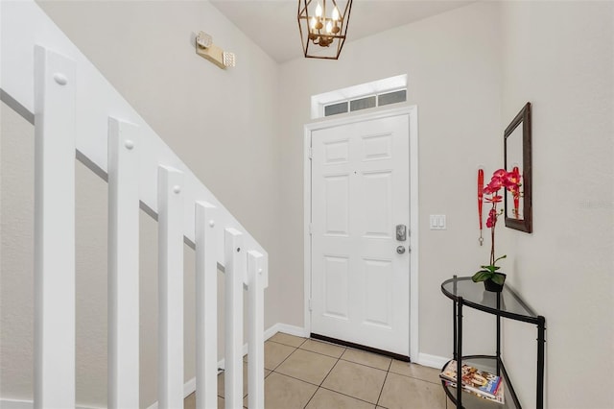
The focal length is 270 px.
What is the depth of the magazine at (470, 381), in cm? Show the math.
Edges: (441, 369), (503, 392)
True span ≈ 38.4 cm
Span in the image = sqrt((503 - 441)^2 + (392 - 369)^2) = 66 px
Distance = focal length * true span / span in the image = 270 * 38.4 / 66 = 157.1 cm
